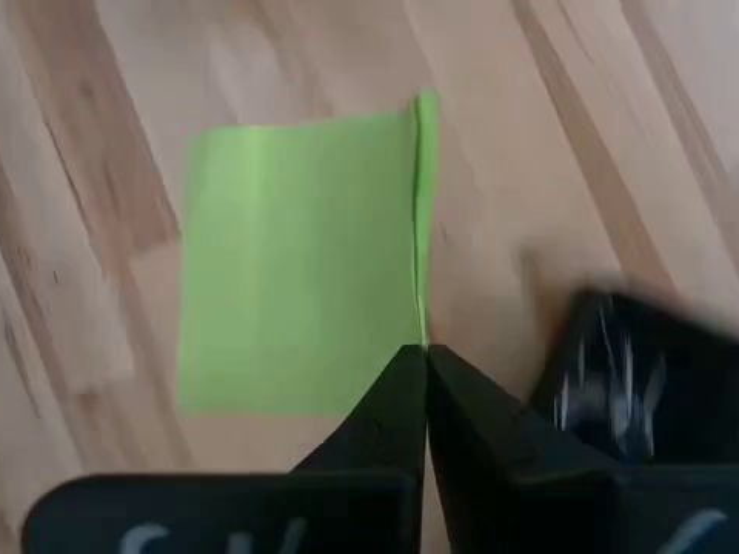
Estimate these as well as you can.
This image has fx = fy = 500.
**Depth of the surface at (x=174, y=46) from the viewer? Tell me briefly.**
The surface at (x=174, y=46) is at a depth of 22.9 centimeters.

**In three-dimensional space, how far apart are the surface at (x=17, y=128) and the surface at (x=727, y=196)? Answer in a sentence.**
The 3D distance between the surface at (x=17, y=128) and the surface at (x=727, y=196) comes to 32.0 centimeters.

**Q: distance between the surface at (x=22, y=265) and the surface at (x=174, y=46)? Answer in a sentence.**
Measured point to point, the surface at (x=22, y=265) and the surface at (x=174, y=46) are 12.4 centimeters apart.

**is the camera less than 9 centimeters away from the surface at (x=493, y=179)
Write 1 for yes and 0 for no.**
0

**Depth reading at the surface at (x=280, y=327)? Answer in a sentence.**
The photo places the surface at (x=280, y=327) at a depth of 22.3 centimeters.

